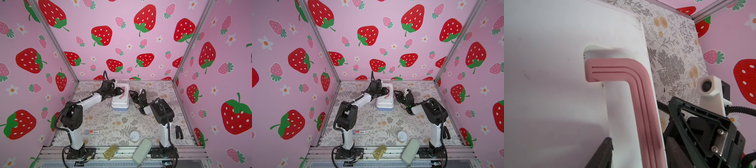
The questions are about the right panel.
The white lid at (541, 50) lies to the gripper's left.
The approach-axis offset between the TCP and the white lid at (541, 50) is 2.3 centimetres.
